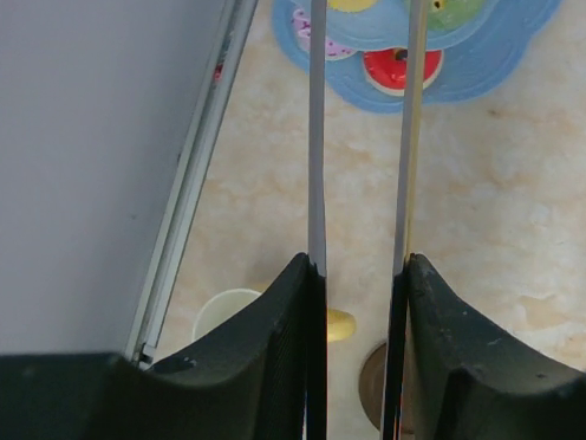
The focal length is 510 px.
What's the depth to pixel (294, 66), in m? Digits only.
0.473
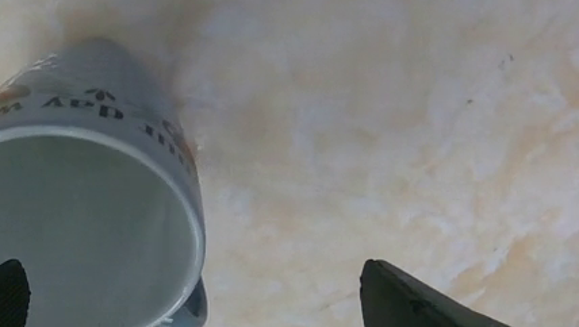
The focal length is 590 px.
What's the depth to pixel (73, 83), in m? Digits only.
0.137
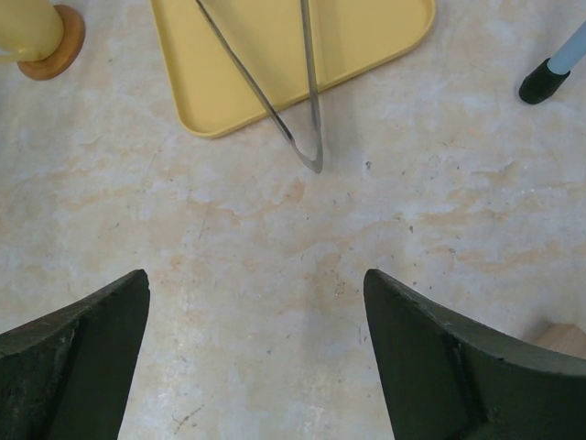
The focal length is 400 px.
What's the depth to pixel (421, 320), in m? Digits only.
0.099
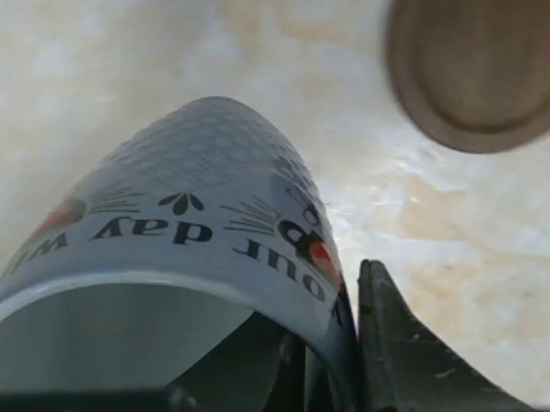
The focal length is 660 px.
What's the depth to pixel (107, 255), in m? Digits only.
0.099
